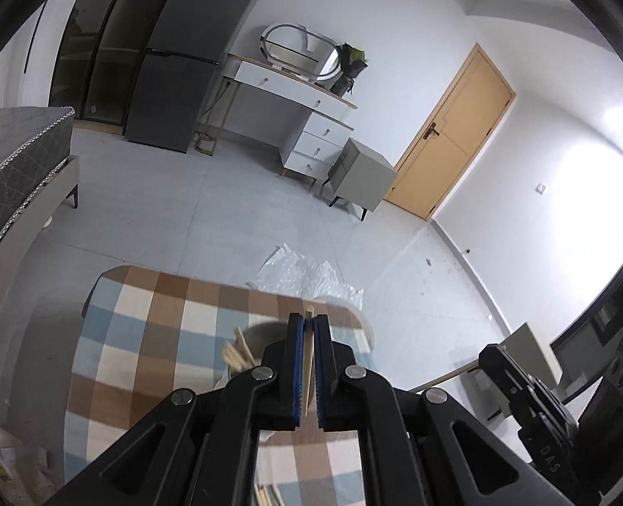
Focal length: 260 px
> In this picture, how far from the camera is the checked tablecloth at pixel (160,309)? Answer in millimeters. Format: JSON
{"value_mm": 390}
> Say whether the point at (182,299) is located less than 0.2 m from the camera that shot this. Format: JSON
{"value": false}
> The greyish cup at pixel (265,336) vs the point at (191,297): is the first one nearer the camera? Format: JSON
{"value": true}
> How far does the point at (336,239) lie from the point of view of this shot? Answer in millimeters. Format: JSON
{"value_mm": 1611}
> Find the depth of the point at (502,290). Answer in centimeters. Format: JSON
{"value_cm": 213.5}
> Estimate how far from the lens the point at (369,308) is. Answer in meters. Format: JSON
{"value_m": 1.260}
